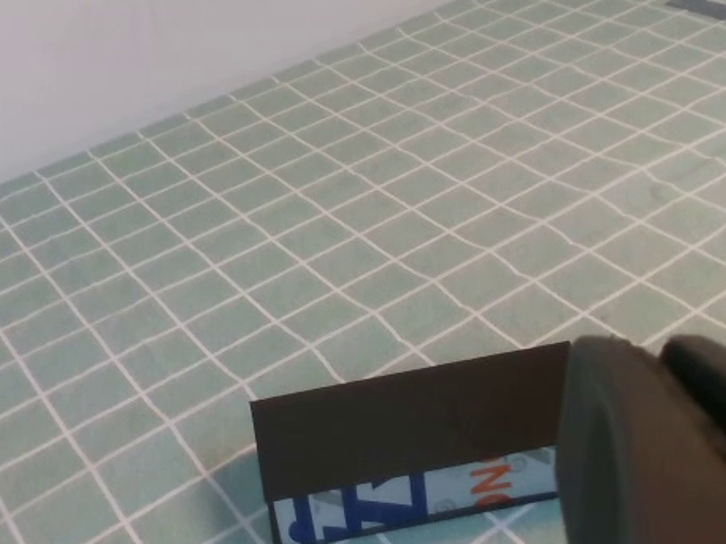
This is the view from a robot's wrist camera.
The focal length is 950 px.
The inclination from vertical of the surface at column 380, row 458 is 88°.
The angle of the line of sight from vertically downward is 53°.
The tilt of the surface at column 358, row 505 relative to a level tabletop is 87°.
